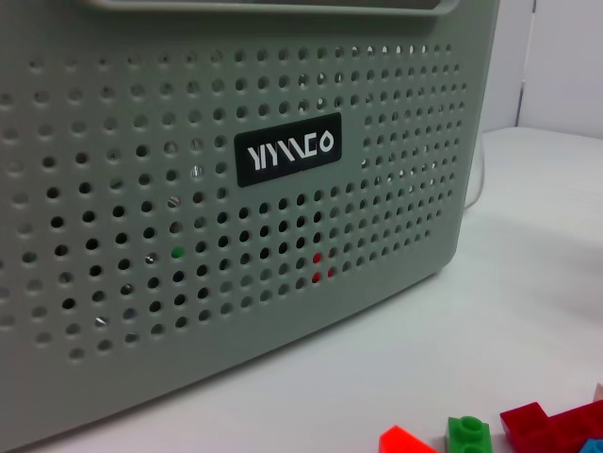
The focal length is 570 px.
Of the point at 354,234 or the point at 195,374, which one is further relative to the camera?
the point at 354,234

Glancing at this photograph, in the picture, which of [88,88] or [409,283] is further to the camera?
[409,283]

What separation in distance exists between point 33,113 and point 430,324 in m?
0.225

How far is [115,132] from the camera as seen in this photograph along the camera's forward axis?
0.194 m

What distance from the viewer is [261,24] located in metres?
0.212

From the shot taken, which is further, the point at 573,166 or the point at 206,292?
the point at 573,166

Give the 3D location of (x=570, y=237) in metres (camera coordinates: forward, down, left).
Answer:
(0.444, 0.005, -0.211)

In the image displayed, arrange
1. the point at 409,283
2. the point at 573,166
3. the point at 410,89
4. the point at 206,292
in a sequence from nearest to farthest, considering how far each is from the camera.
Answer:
the point at 206,292 < the point at 410,89 < the point at 409,283 < the point at 573,166

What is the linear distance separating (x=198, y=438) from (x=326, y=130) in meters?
0.138

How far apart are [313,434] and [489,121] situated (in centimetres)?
70.9

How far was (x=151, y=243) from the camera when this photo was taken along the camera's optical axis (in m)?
0.214

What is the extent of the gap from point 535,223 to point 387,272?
215 millimetres

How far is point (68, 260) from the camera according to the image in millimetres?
198

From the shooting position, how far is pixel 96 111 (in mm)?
188

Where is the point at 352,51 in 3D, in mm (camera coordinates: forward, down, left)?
(253, -79, -25)

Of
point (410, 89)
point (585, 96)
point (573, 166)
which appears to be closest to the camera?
point (410, 89)

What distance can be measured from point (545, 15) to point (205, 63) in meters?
0.764

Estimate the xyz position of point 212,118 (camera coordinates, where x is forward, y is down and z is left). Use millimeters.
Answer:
(214, -42, 31)

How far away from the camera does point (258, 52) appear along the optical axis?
220 mm

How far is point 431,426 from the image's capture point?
239mm

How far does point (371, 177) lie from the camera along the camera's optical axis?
0.927ft

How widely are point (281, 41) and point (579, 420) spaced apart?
189 mm

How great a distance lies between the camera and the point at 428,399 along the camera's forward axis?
0.254 m
